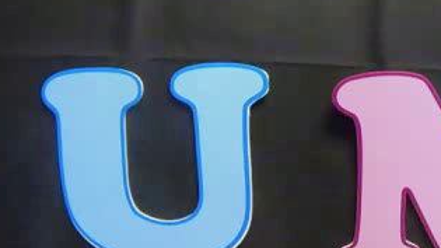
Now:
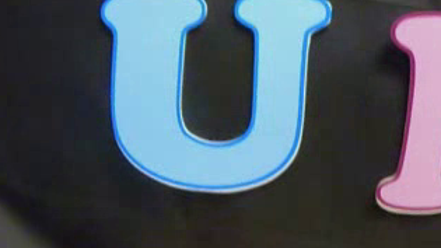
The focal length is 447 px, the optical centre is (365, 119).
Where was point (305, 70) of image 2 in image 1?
[248, 144]
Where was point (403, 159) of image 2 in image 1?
[360, 224]
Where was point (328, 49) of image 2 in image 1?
[270, 118]
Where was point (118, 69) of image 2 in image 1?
[64, 151]
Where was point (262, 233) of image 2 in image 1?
out of view
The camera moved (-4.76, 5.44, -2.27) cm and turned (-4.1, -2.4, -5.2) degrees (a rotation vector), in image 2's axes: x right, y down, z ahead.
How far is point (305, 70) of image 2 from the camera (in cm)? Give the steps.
In image 1: (248, 144)
Lens distortion: too large to triangulate
Depth by eye ≈ 60.4 cm
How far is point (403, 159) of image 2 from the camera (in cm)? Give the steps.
In image 1: (360, 224)
Lens distortion: too large to triangulate
Depth by eye ≈ 61.7 cm
